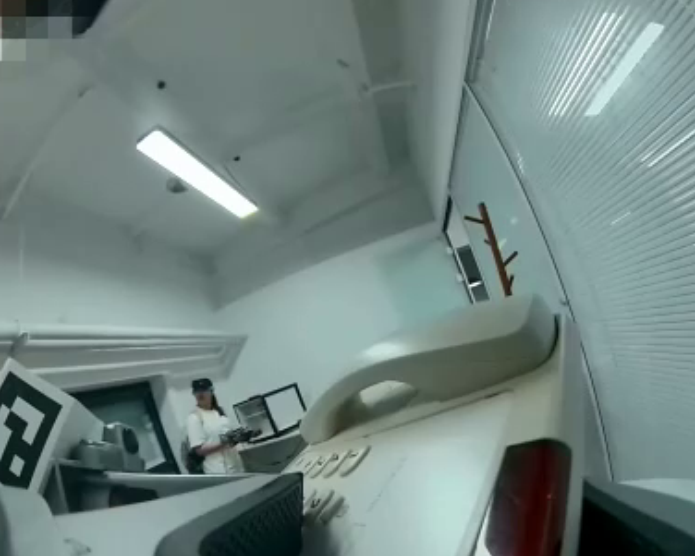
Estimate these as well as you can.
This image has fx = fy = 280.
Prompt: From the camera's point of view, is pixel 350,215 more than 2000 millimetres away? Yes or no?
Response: Yes

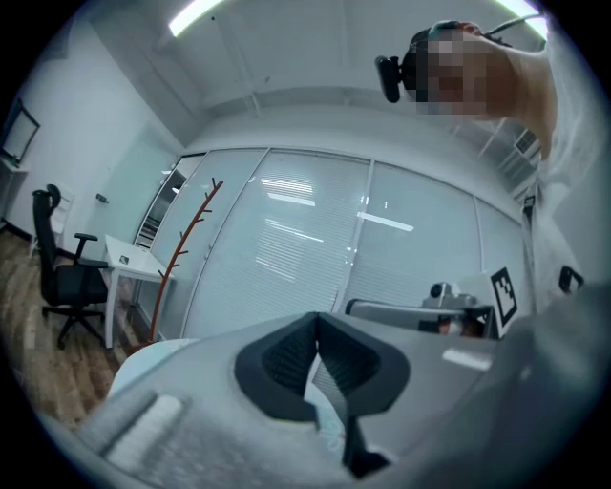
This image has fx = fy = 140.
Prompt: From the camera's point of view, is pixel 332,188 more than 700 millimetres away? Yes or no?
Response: Yes

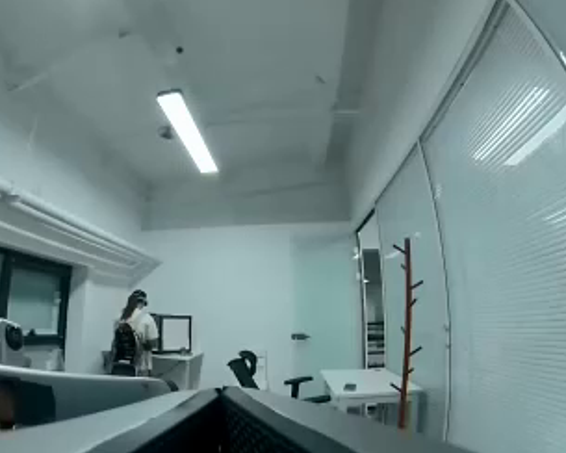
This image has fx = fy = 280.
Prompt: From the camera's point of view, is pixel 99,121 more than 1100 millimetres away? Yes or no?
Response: Yes

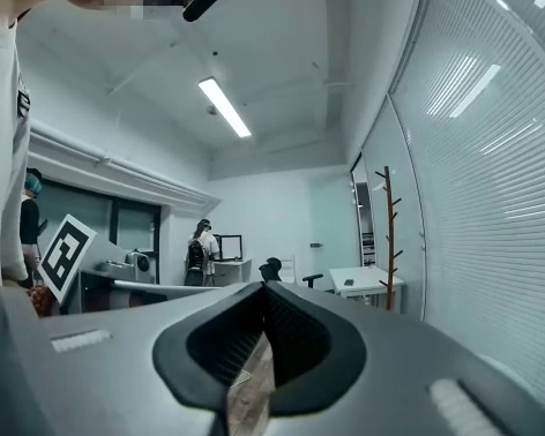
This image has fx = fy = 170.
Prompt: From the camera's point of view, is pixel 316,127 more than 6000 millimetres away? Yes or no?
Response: No

